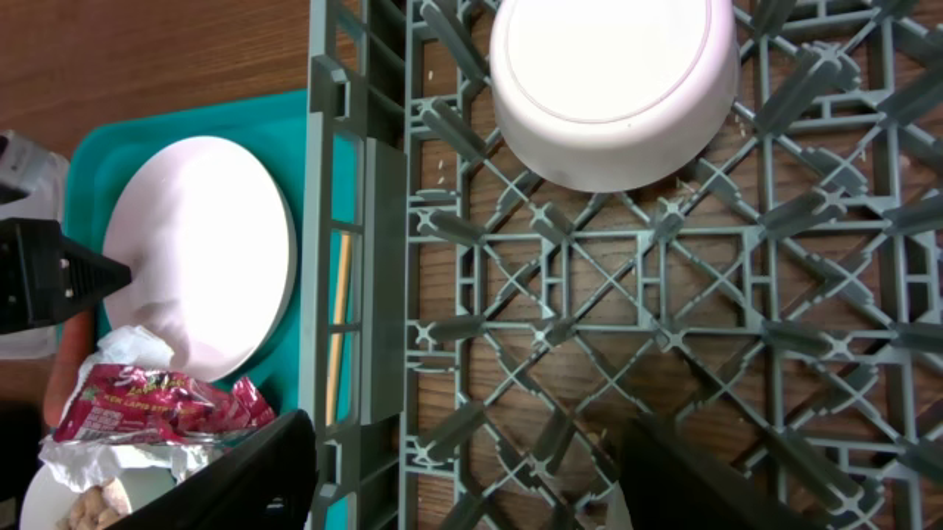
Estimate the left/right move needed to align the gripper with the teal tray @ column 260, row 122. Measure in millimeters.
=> Looks like 162 mm left.
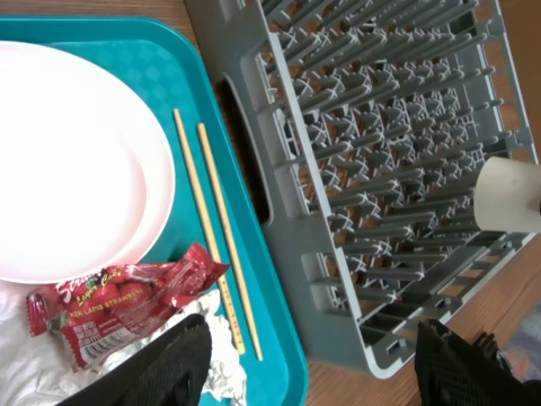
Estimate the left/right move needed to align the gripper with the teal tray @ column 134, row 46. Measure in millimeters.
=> Looks like 161 mm left.
